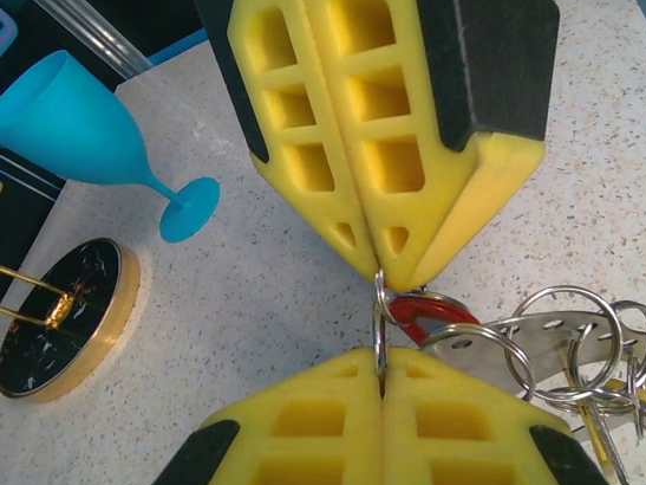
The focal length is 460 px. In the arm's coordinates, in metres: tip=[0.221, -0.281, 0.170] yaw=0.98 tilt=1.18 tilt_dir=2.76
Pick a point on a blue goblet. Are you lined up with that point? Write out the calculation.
Blue goblet: pixel (62, 121)
Where the gripper would land, going straight down: (545, 477)
Gap right in the picture ≈ -0.255 m
Gap up in the picture ≈ 0.210 m
Picture right, in the arm's axes = (cos(yaw), sin(yaw)) = (cos(0.98), sin(0.98)) = (0.557, 0.830)
Picture up, in the arm's axes = (-sin(yaw), cos(yaw)) = (-0.830, 0.557)
Move = gap right * picture right + gap up * picture up = -0.255 * (0.557, 0.830) + 0.210 * (-0.830, 0.557) = (-0.316, -0.095) m
New position = tip + move = (0.221, -0.281) + (-0.316, -0.095) = (-0.095, -0.376) m
Distance to move = sqrt((-0.316)^2 + (-0.095)^2) = 0.330 m
Lined up (within 0.02 m)? 0.330 >= 0.02, so no
